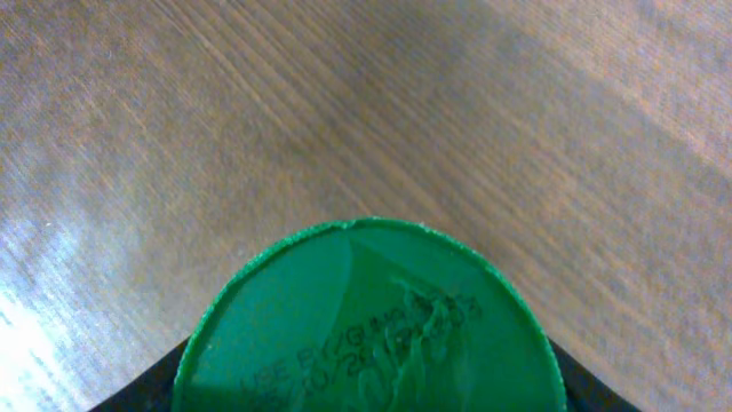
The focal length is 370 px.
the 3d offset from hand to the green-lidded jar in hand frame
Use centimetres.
right 0.1 cm; up 2.6 cm; back 2.2 cm
